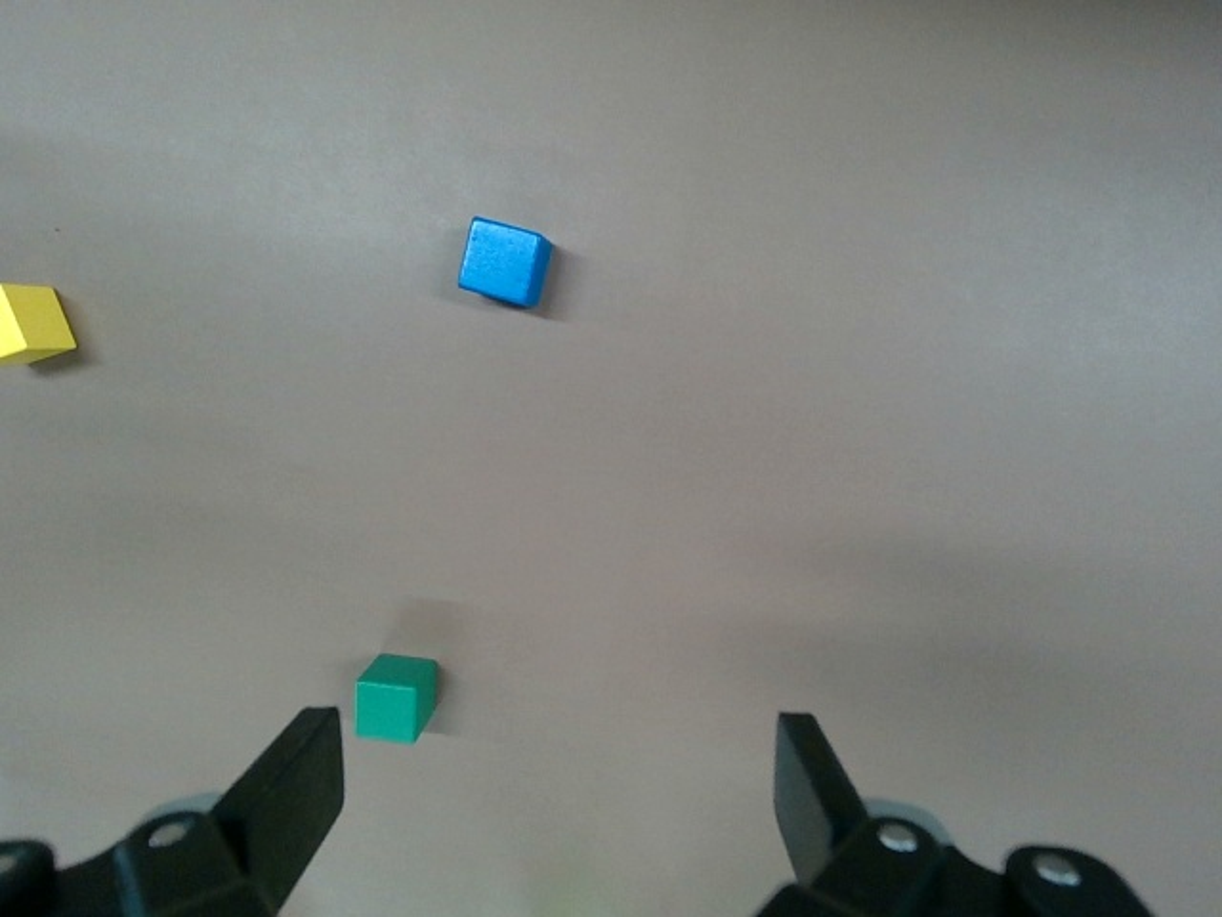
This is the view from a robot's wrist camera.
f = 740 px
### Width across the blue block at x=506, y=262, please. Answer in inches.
approximately 2.4 inches

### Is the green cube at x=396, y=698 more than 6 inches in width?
no

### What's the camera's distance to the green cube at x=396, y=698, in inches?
approximately 22.4 inches

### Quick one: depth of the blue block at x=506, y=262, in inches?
approximately 19.8 inches

